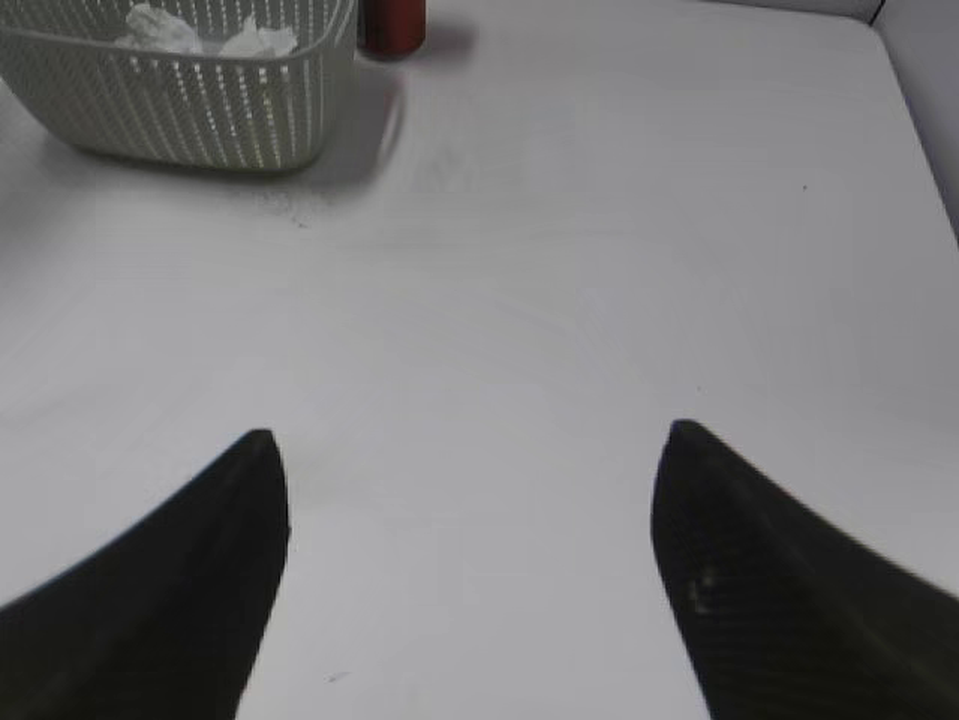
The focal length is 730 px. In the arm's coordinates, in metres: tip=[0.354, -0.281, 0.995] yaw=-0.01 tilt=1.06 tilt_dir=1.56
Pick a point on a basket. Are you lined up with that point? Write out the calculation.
Basket: at (198, 111)
Going straight down, the gripper lands at: (466, 713)
Error right in the image ≈ -0.143 m
Error up in the image ≈ 0.284 m
Image right, in the arm's axes = (cos(yaw), sin(yaw)) = (cos(-0.01), sin(-0.01)) = (1.000, -0.010)
Image up, in the arm's axes = (-sin(yaw), cos(yaw)) = (0.010, 1.000)
Move = error right × image right + error up × image up = -0.143 × (1.000, -0.010) + 0.284 × (0.010, 1.000) = (-0.140, 0.285) m
Target = tip + move = (0.354, -0.281) + (-0.140, 0.285) = (0.214, 0.004) m
Length of the move = √((-0.140)² + 0.285²) = 0.318 m
Lined up (within 0.02 m)? 0.318 ≥ 0.02, so no
